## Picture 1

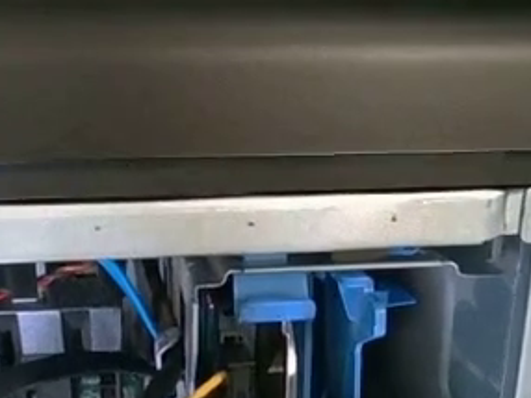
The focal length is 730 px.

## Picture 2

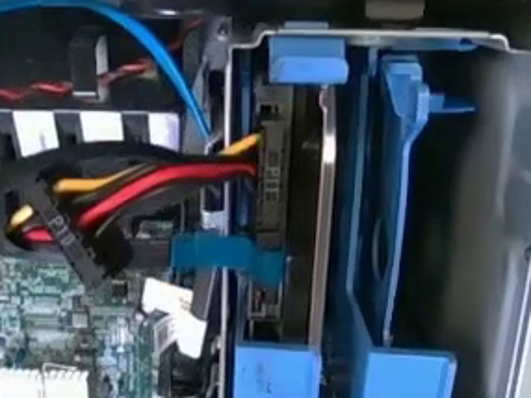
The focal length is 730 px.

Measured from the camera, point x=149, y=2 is 17.3 cm away.
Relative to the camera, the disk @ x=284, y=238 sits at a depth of 17.6 cm.
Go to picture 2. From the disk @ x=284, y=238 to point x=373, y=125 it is 5.2 cm.
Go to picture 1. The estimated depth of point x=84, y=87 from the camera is 12.5 cm.
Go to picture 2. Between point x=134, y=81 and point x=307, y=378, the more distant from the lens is point x=134, y=81.
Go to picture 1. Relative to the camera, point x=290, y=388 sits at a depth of 17.0 cm.
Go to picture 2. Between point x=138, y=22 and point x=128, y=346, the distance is 18.5 cm.
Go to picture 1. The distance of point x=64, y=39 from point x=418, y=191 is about 7.2 cm.
